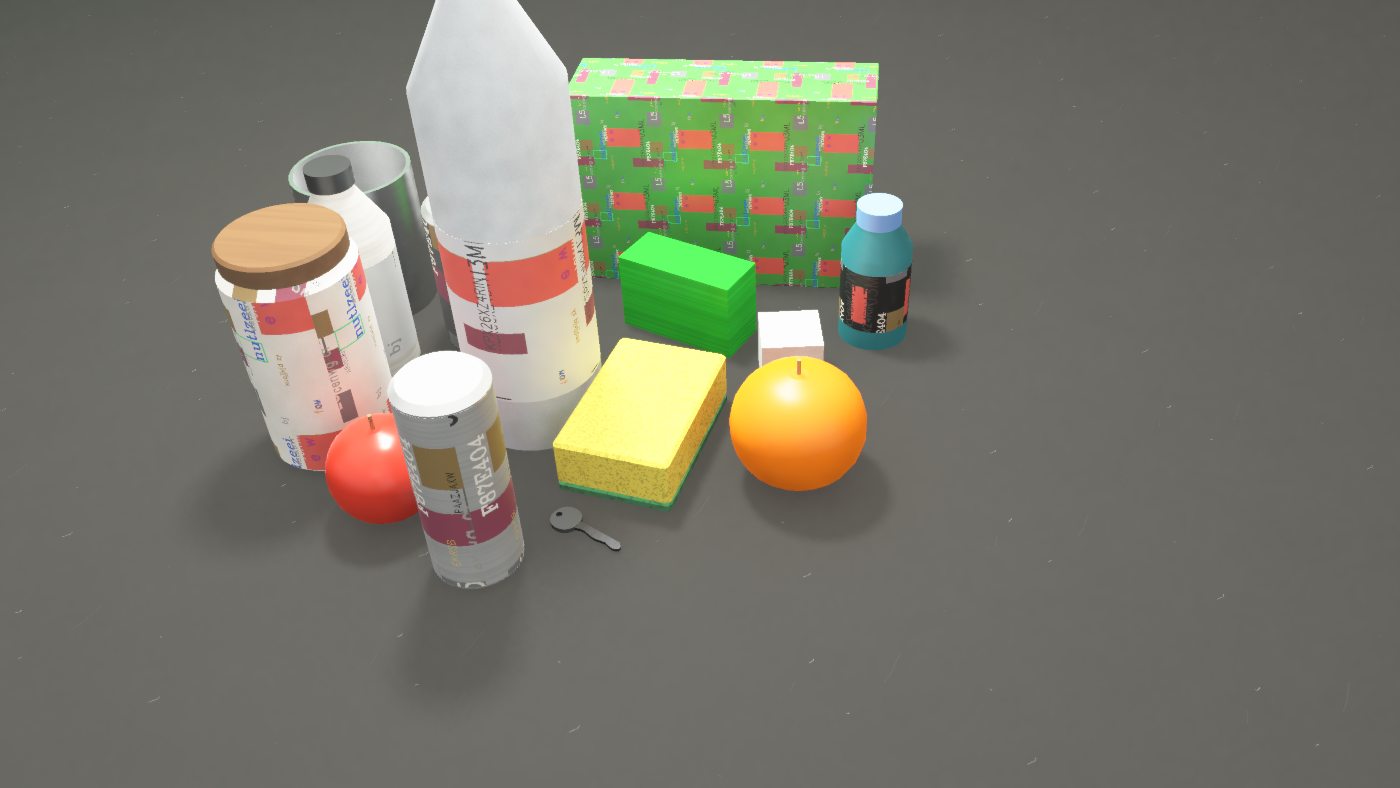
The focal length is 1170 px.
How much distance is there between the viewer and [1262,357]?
0.798 meters

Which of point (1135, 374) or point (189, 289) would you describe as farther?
point (189, 289)

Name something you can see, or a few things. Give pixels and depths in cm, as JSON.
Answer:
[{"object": "can", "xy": [458, 467], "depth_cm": 60.2}, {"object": "block", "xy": [689, 293], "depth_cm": 80.7}]

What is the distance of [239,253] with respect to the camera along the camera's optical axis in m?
0.662

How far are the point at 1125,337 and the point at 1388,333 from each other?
7.08 inches

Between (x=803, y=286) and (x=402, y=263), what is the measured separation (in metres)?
0.297

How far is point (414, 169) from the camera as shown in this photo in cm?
106.2

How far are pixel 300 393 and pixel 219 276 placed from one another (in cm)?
8.1

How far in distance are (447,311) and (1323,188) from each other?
2.358ft

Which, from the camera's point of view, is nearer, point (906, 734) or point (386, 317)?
point (906, 734)

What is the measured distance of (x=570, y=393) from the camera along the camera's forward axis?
73.7cm

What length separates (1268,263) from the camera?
88.7cm

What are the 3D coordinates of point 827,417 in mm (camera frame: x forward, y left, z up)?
(667, -73, -13)

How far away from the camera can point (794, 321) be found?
78.4 cm

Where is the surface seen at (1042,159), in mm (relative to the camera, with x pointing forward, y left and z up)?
(1029, -301, 206)

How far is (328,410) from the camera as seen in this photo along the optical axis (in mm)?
711

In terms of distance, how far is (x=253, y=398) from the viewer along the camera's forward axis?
808mm

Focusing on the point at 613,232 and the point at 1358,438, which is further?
the point at 613,232
